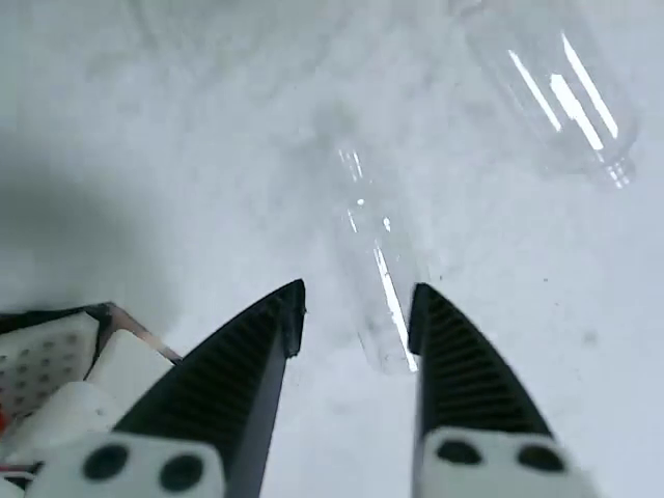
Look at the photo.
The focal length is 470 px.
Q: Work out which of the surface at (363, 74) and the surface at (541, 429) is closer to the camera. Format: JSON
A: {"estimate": "surface at (541, 429)"}
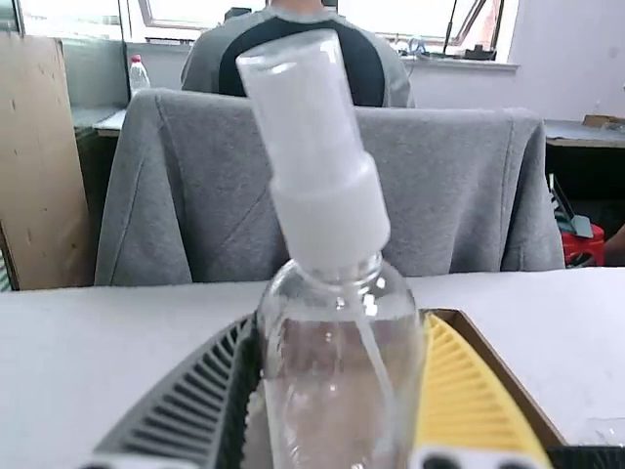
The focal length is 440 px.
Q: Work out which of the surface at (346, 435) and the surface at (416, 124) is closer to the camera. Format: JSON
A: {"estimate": "surface at (346, 435)"}
